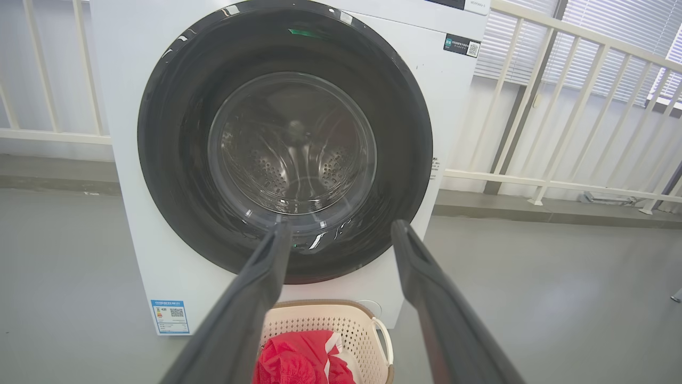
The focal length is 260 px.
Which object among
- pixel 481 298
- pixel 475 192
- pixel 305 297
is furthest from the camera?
pixel 475 192

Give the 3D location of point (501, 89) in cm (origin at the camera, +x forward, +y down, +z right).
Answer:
(143.1, -55.2, 90.5)

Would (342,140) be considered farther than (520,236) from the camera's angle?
No

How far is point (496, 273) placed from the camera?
1.01 metres

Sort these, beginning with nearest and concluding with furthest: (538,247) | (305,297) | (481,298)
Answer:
(305,297)
(481,298)
(538,247)

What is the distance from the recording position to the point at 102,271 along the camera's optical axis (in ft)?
2.48

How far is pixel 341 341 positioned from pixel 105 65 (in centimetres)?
68.5

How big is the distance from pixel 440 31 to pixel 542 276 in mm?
1087

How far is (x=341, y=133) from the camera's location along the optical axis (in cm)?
46.1

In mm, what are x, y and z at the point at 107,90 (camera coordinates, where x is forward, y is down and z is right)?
(368, -144, -352)

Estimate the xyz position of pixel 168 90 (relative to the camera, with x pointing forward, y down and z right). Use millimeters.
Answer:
(359, -137, -248)

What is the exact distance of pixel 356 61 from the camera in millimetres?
380

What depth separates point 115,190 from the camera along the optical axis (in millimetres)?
1104

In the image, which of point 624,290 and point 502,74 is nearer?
point 624,290

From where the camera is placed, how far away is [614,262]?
3.761 feet

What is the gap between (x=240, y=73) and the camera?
1.241 feet

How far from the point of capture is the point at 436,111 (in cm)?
46.0

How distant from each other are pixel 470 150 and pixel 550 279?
0.80 metres

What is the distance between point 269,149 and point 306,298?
343 millimetres

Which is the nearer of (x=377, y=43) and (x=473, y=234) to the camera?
(x=377, y=43)

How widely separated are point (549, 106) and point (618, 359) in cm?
128.5

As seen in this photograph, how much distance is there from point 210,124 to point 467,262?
3.496 ft

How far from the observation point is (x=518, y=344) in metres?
0.69
